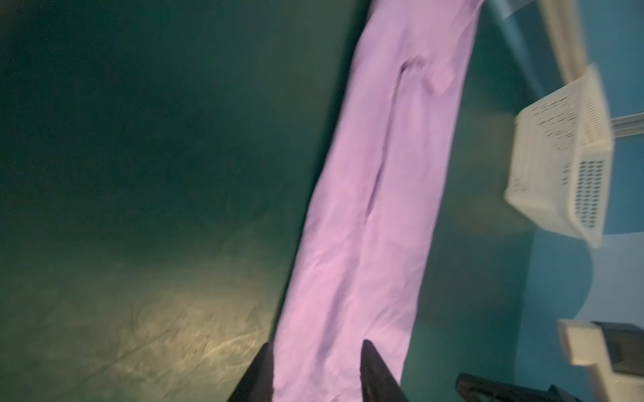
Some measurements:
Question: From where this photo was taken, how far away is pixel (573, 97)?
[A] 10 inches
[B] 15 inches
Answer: B

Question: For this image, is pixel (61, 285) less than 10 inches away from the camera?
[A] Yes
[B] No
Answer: A

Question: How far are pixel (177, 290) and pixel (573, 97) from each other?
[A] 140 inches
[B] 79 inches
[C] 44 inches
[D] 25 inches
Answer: D

